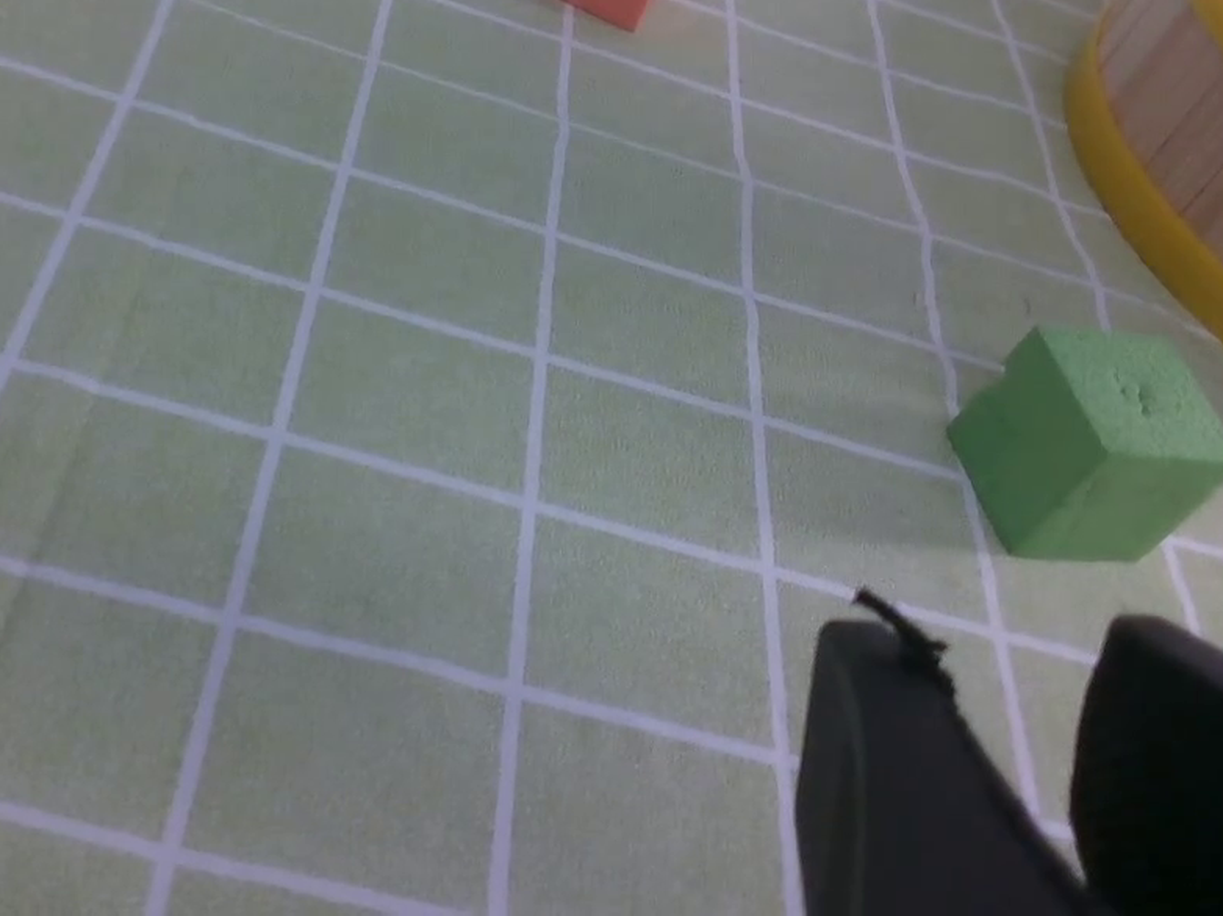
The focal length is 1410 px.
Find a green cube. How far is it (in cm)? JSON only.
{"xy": [1095, 449], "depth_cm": 26.9}
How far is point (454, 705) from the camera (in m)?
0.225
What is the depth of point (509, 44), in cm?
36.0
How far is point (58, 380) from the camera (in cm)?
24.5
